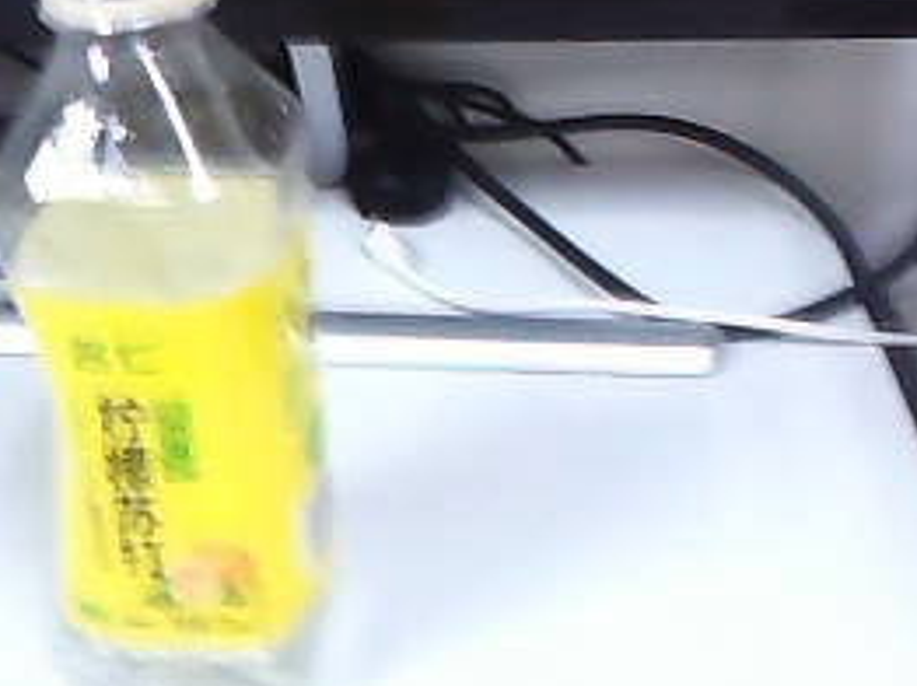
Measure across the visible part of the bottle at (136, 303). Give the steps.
Real size: about 5.3 cm
Edges: (22, 310), (305, 295)
Size in the image = sqrt((305 - 22)^2 + (310 - 295)^2) = 283 px
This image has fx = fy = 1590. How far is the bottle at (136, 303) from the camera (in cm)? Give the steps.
Distance from the camera = focal length * real size / size in the image = 1590 * 5.3 / 283 = 29.8 cm
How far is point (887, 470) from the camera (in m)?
0.405
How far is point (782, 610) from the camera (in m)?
0.359
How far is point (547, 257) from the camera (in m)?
0.521
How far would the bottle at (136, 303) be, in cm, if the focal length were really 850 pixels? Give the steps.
Distance from the camera = focal length * real size / size in the image = 850 * 5.3 / 283 = 15.9 cm
